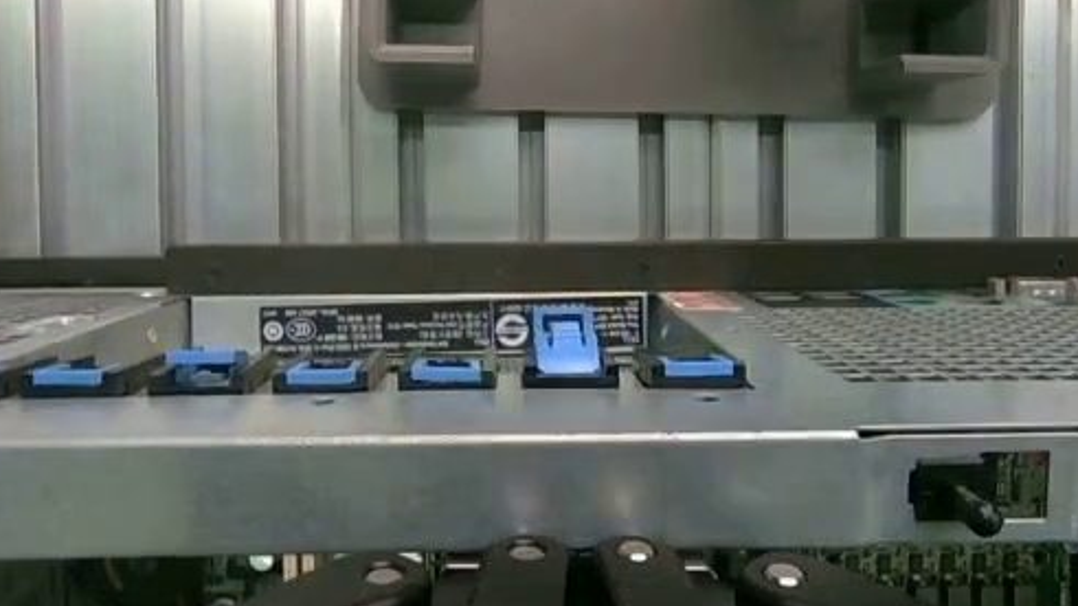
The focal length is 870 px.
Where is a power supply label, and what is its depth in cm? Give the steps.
Location: (466, 323)
Edges: (262, 332), (646, 320)
Apparent size = sqrt((646 - 262)^2 + (332 - 320)^2) = 384 px
True size ≈ 11.9 cm
Depth = focal length * true size / apparent size = 870 * 11.9 / 384 = 27.0 cm
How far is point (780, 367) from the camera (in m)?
0.161
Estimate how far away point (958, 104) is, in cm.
28.7
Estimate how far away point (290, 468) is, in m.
0.117
